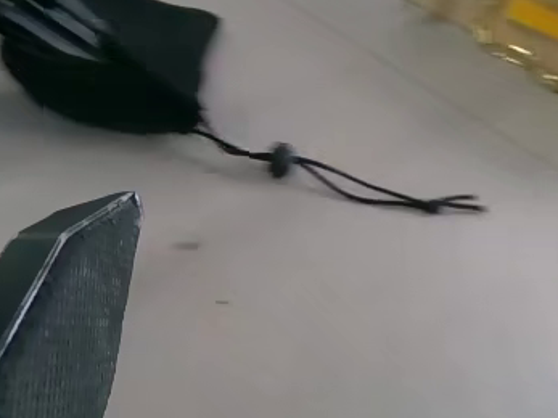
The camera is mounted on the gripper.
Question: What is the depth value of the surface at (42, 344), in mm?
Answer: 70 mm, roughly.

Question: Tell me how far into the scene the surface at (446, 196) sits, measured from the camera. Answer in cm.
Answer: 32 cm or so.

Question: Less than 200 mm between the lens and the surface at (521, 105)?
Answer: No.

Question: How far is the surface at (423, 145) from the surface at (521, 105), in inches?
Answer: About 4 in, straight-line.

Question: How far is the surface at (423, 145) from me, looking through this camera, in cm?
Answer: Depth: 35 cm.

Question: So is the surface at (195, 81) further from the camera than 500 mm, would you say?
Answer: No.

